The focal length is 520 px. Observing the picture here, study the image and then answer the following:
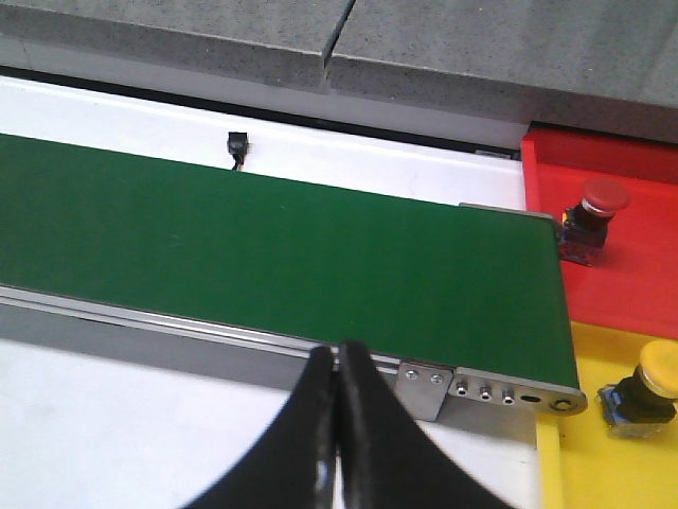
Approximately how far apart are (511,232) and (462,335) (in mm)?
108

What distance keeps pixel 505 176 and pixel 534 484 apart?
319 millimetres

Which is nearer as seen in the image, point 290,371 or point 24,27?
point 290,371

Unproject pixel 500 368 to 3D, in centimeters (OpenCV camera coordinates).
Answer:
(10.2, 7.8, 32.3)

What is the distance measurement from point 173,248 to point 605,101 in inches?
16.52

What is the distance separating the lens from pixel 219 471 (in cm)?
34.1

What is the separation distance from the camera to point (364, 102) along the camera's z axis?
0.57 m

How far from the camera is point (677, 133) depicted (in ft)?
1.68

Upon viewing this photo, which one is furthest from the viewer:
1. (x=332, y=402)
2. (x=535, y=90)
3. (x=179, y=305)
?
(x=535, y=90)

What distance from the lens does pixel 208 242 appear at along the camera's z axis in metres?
0.38

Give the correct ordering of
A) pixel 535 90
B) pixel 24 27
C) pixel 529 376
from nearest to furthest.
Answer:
pixel 529 376 → pixel 535 90 → pixel 24 27

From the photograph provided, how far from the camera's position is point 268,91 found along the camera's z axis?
0.59m

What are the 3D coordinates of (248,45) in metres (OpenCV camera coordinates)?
(-0.089, -0.201, 0.535)

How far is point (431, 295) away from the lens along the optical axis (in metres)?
0.36

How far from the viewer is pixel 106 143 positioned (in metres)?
0.56

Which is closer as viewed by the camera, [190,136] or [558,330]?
[558,330]

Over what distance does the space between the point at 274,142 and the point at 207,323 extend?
29.5 centimetres

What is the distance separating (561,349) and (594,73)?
32.9 centimetres

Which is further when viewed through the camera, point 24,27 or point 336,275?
point 24,27

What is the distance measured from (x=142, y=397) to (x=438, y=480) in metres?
0.35

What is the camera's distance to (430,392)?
0.34 meters

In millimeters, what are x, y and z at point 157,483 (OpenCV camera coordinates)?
(-113, 153, 334)

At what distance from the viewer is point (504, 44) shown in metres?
0.56
